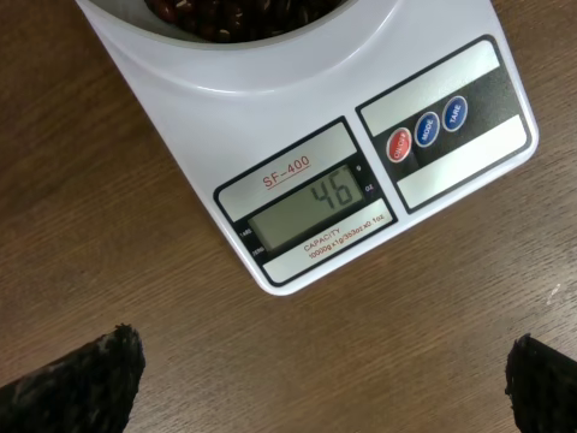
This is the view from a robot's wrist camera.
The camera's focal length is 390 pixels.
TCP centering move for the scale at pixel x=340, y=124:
right by 0.2 inches, up by 1.3 inches
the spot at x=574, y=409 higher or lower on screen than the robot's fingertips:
lower
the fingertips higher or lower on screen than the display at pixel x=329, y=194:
lower
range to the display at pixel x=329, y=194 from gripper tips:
3.8 inches
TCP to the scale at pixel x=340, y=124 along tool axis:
4.0 inches
